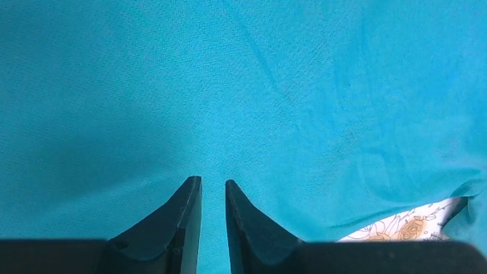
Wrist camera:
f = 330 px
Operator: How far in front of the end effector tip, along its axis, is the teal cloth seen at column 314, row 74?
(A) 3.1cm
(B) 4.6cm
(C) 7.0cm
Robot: (C) 7.0cm
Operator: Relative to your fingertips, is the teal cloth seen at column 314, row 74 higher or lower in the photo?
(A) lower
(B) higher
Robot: (B) higher
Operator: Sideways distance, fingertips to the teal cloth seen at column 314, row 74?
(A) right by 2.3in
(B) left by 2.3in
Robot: (A) right by 2.3in
